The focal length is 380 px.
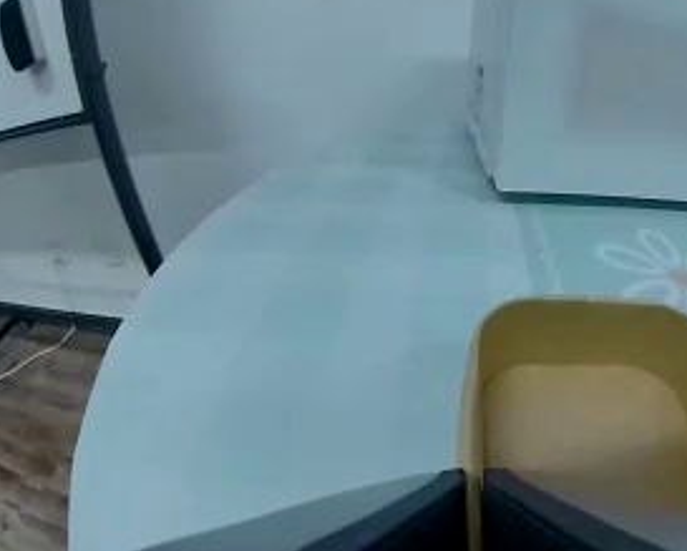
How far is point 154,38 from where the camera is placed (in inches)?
29.50

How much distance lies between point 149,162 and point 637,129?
3.277ft

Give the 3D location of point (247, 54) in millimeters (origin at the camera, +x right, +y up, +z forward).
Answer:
(-208, 432, 724)

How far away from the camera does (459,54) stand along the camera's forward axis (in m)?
0.62

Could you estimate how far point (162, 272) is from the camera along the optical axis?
1.099 ft

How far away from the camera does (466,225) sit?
0.33 meters

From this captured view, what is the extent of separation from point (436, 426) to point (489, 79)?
13.88 inches

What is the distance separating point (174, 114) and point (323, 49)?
0.37 m

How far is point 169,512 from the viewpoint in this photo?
0.17m

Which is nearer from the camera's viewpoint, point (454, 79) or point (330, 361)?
point (330, 361)

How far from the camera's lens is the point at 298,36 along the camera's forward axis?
2.231ft

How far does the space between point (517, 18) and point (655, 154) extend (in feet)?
0.65

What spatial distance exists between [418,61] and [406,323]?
59.3 cm

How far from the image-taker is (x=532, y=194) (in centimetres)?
37.1

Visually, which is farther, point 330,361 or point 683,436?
point 330,361

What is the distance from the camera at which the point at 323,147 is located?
796 mm

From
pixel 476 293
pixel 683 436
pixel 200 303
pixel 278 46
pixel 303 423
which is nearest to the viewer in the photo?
pixel 683 436

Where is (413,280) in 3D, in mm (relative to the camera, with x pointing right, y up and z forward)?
(51, -4, 279)

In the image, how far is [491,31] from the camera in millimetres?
327

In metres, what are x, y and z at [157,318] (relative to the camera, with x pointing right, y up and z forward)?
(-0.139, -0.031, 0.287)

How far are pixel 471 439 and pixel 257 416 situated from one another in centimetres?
12.9

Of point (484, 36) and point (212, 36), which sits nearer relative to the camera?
point (484, 36)

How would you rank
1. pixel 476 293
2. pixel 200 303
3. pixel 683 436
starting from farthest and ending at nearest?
pixel 200 303, pixel 476 293, pixel 683 436
